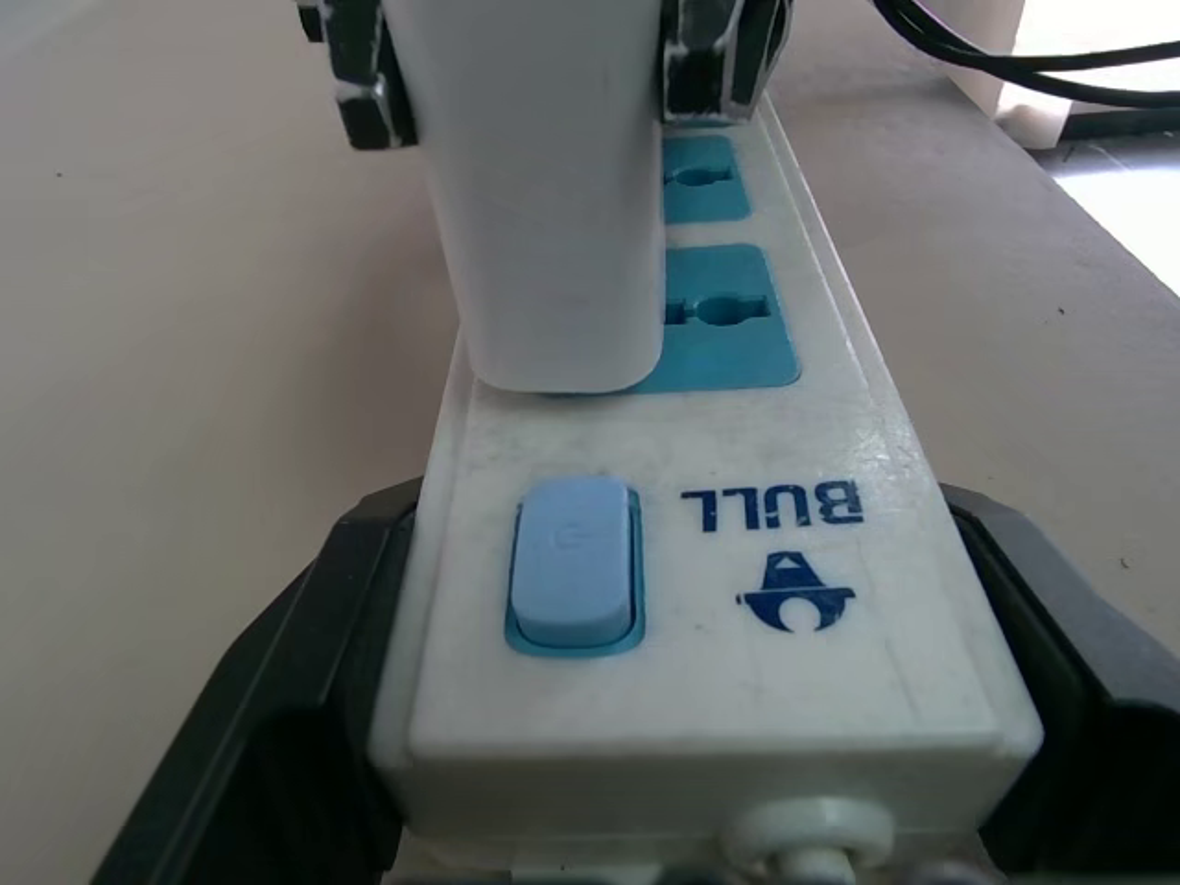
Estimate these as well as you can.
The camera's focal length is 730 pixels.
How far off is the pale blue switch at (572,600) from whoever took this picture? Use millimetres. about 62 mm
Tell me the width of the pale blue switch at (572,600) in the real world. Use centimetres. about 1.0 cm
